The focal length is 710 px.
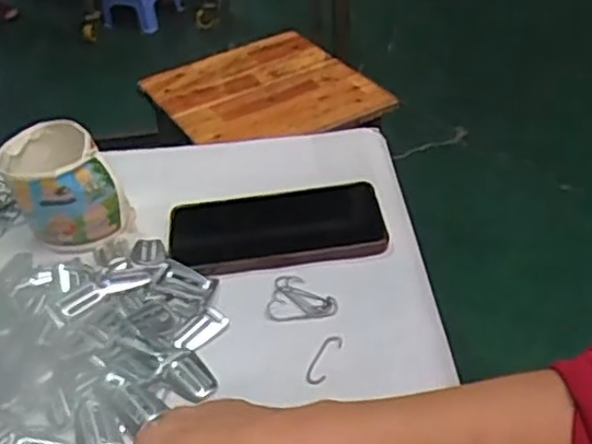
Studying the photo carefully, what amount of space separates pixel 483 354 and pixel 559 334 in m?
0.172

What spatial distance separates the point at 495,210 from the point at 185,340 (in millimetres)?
1364

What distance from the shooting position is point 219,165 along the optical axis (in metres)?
0.639

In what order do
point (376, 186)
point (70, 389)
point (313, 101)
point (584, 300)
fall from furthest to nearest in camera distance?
point (584, 300), point (313, 101), point (376, 186), point (70, 389)

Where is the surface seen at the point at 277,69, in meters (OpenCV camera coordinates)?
(-0.030, -0.243, 1.124)

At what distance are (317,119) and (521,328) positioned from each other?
675 mm

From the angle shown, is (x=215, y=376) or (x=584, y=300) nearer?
(x=215, y=376)

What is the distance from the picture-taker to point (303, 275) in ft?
1.717

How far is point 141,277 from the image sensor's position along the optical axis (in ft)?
1.716

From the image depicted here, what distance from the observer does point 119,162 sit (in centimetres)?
65.5

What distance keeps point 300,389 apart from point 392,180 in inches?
8.48

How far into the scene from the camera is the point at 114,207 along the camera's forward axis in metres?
0.556

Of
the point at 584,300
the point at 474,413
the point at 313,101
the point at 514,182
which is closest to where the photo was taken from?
the point at 474,413

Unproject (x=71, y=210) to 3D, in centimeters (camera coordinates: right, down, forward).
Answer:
(-17.3, -0.9, 54.0)

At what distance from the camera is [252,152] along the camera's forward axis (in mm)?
655

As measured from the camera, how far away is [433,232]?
1624mm

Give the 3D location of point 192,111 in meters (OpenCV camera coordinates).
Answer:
(-0.154, -0.165, 1.046)

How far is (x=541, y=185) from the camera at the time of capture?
1823mm

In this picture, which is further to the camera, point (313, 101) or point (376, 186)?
point (313, 101)

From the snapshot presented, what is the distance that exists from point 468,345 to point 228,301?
97.4 centimetres

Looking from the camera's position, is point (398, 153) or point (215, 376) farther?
point (398, 153)

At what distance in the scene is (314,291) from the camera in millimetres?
511
